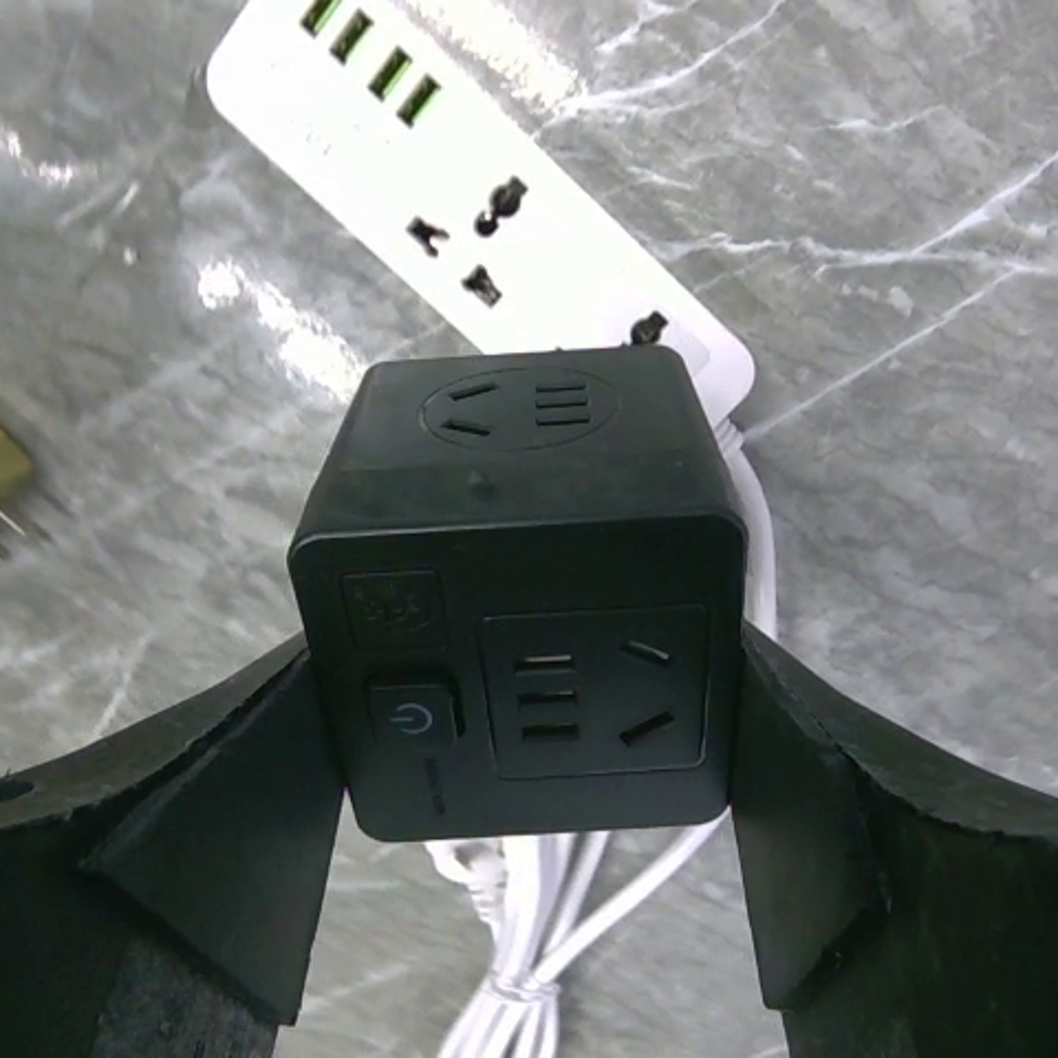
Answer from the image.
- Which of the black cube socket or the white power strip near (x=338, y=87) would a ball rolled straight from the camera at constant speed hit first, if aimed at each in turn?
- The black cube socket
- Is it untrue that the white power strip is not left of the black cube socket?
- Yes
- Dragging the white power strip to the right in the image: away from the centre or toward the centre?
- Toward the centre
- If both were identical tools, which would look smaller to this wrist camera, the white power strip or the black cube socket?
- The white power strip
